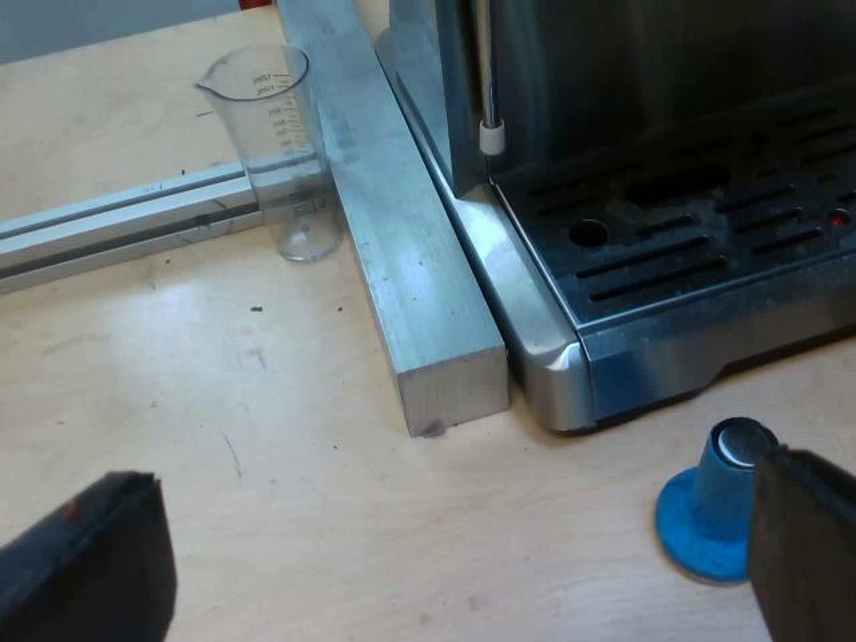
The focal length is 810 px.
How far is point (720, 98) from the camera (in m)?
0.432
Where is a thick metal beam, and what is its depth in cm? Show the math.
Position in the image: (403, 254)
Endpoints: (347, 220), (437, 193)
Size in pixels = sqrt((437 - 347)^2 + (220 - 193)^2) = 94 px
Actual size ≈ 5.0 cm
Depth = focal length * actual size / size in pixels = 810 * 5.0 / 94 = 43.1 cm
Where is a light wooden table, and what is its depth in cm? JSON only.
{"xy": [266, 443], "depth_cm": 40.3}
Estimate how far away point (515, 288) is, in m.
0.379
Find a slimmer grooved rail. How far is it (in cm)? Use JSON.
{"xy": [122, 220], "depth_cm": 48.3}
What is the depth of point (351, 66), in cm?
52.5
